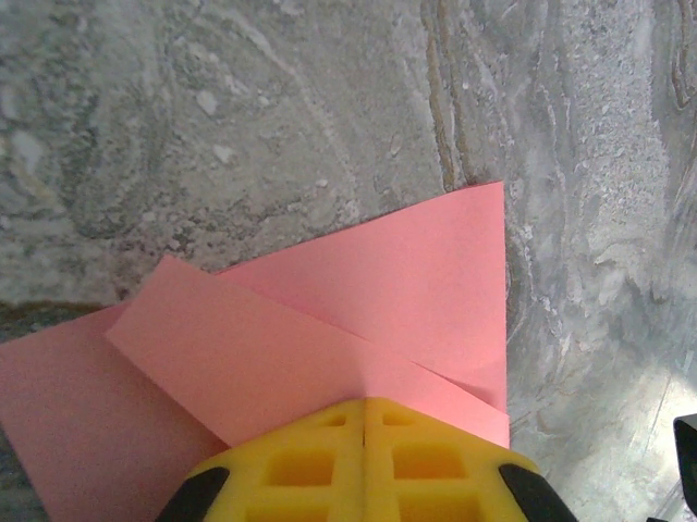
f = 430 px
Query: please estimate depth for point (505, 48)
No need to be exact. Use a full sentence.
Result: The z-distance from the camera to point (505, 48) is 9 cm.
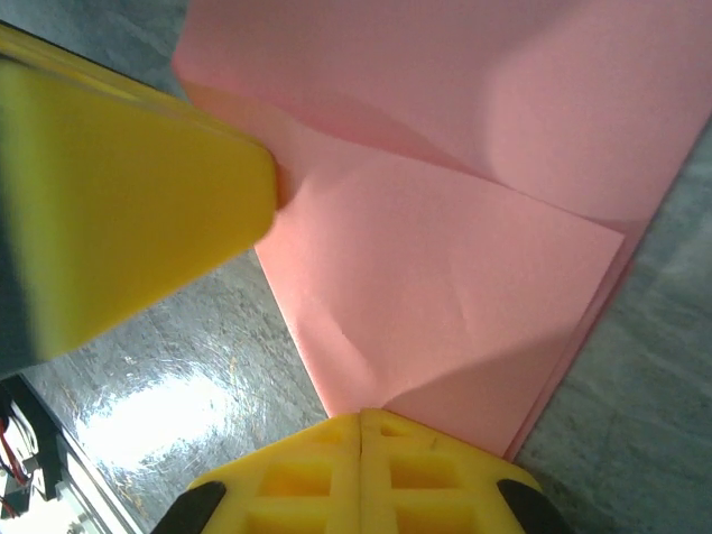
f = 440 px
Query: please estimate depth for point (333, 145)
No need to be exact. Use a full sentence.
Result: The z-distance from the camera to point (333, 145) is 8 cm.
